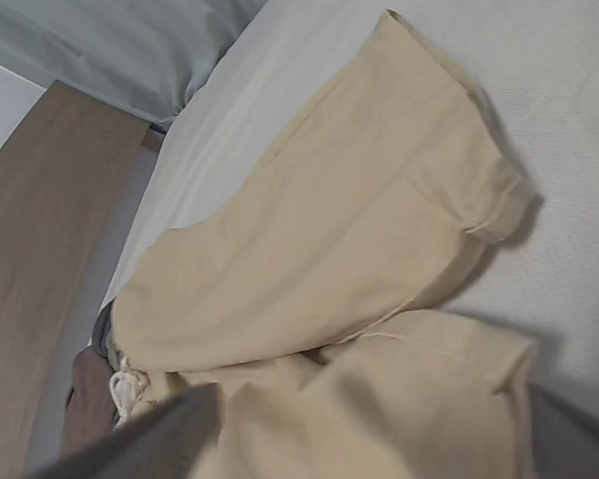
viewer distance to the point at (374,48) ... 26.5 cm
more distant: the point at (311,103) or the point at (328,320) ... The point at (311,103)
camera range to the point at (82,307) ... 101.4 cm
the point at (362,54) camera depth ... 28.0 cm
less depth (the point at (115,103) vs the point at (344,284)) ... The point at (344,284)
